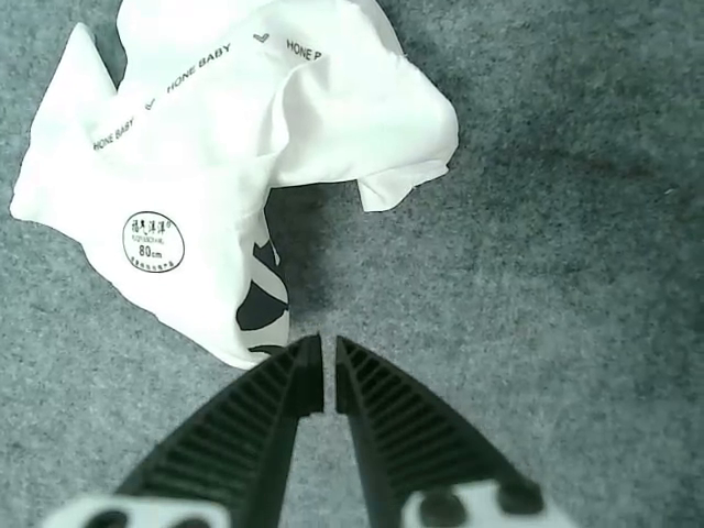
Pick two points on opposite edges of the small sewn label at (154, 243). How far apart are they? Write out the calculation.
Actual span: about 2.1 cm
Edges: (154, 212), (154, 272)
Apparent span = 272 - 212 = 60 px
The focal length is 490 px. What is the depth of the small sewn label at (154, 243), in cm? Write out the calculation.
Distance from the camera = focal length * actual span / apparent span = 490 * 2.1 / 60 = 17.1 cm
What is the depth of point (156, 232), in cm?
17.2
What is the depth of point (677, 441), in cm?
22.6
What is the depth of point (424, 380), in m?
0.239
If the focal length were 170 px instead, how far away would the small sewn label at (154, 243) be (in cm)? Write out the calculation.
Distance from the camera = focal length * actual span / apparent span = 170 * 2.1 / 60 = 6.0 cm
